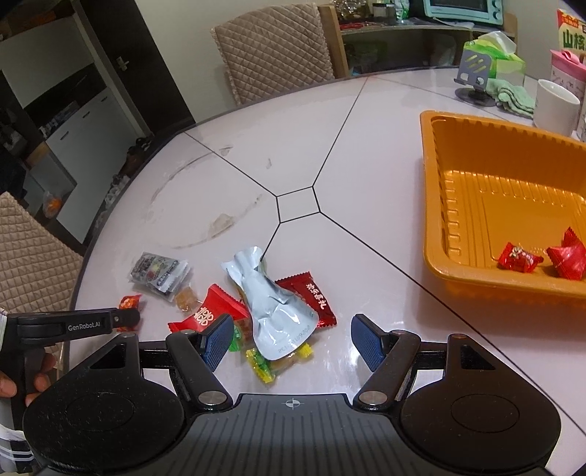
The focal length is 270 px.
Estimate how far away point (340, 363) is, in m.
0.196
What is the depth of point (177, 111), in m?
2.522
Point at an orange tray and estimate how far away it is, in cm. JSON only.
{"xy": [501, 182], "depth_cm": 24.5}
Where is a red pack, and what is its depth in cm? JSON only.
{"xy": [513, 258], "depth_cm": 18.1}
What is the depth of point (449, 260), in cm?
14.7
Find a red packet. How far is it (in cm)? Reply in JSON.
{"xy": [302, 285], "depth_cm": 23.2}
